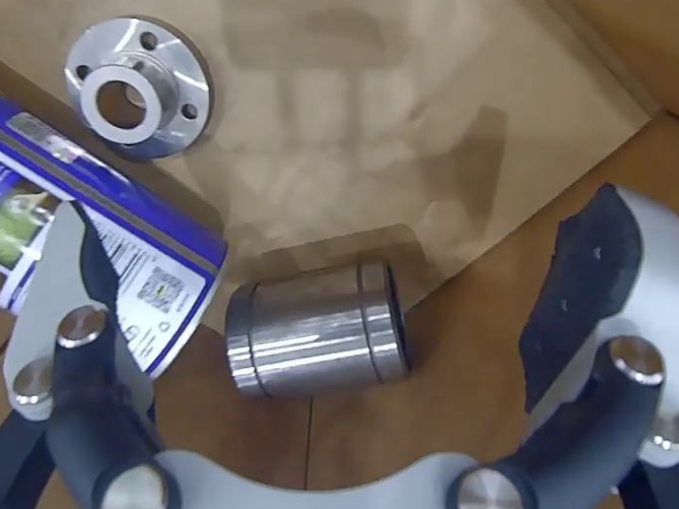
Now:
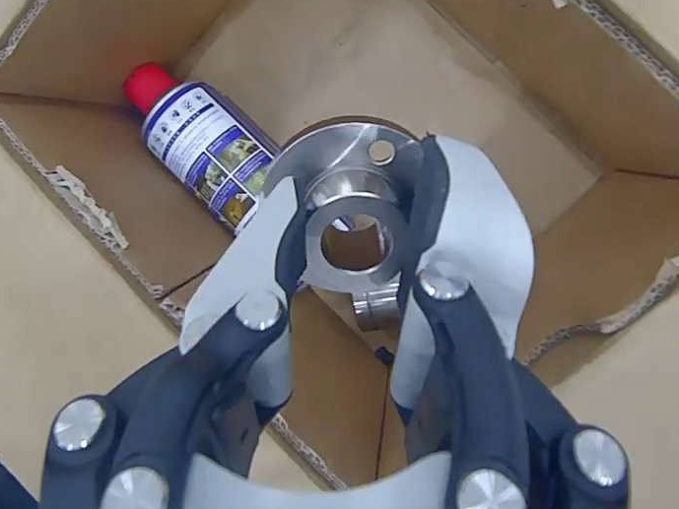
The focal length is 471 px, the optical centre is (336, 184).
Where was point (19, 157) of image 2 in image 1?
out of view
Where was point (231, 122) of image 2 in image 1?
out of view
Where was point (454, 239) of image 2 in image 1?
moved
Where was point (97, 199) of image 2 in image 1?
out of view
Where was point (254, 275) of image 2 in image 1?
moved
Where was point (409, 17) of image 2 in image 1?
out of view
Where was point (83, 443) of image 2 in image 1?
on the gripper
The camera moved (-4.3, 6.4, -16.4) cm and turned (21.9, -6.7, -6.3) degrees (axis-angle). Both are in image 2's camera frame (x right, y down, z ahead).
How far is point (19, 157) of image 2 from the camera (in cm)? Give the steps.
In image 1: out of view, so can't triangulate
Depth by eye ≈ 23.6 cm
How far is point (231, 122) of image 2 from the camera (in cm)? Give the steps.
In image 1: out of view, so can't triangulate
Depth by eye ≈ 32.2 cm
